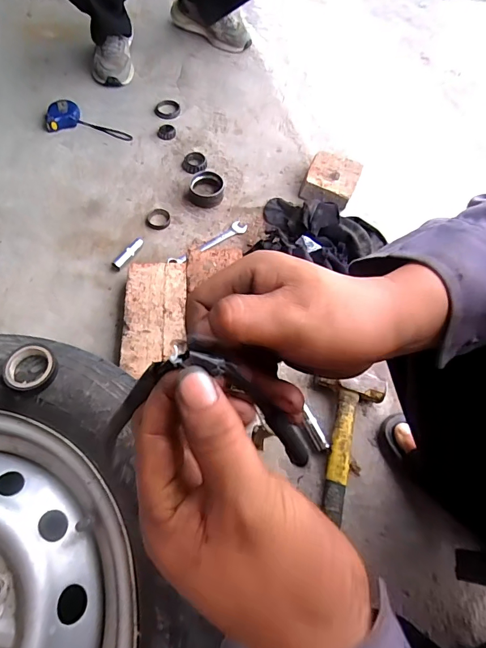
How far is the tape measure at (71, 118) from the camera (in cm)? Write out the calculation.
Edges: (43, 125), (131, 136)
Physical size ~ 22.4 cm
Apparent size = sqrt((131 - 43)**2 + (136 - 125)**2) = 89 px
Focal length ~ 390 px
Distance = focal length * physical size / apparent size = 390 * 22.4 / 89 = 98.2 cm
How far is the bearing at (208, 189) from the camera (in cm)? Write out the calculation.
Edges: (205, 170), (205, 208)
Physical size ~ 8.6 cm
Apparent size = 208 - 170 = 38 px
Distance = focal length * physical size / apparent size = 390 * 8.6 / 38 = 88.3 cm
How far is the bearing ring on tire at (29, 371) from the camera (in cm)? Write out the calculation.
Edges: (3, 368), (55, 368)
Physical size ~ 6.2 cm
Apparent size = 55 - 3 = 52 px
Distance = focal length * physical size / apparent size = 390 * 6.2 / 52 = 46.5 cm
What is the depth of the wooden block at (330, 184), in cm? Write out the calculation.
Edges: (328, 152), (308, 201)
Physical size ~ 12.0 cm
Apparent size = sqrt((328 - 308)**2 + (201 - 152)**2) = 53 px
Distance = focal length * physical size / apparent size = 390 * 12.0 / 53 = 88.3 cm
